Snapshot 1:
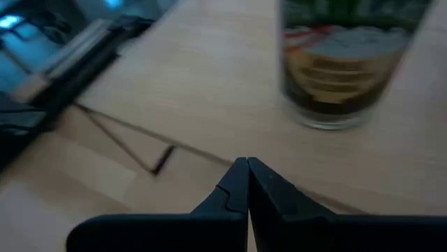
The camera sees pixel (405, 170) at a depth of twenty-five centimetres.
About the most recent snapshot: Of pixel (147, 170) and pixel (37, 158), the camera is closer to pixel (147, 170).
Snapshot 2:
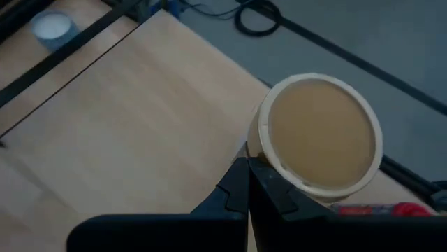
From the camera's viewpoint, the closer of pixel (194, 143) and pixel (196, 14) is pixel (194, 143).
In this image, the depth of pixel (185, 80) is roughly twenty-three centimetres.
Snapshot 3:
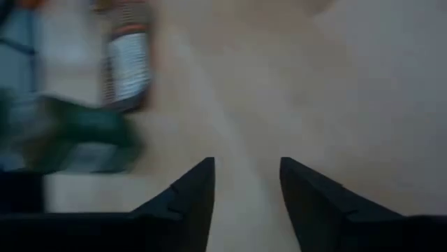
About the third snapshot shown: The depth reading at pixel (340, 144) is thirteen centimetres.
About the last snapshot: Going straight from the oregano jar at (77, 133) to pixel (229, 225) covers twelve centimetres.
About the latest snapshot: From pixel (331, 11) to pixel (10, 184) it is forty centimetres.
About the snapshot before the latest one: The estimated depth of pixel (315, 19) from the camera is one hundred forty-seven centimetres.
